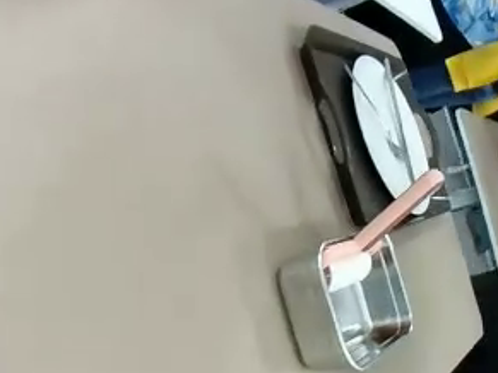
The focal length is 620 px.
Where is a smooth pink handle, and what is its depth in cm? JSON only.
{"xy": [428, 183], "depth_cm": 58.6}
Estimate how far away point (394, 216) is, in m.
0.605
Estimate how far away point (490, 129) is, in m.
2.335
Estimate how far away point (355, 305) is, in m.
0.685
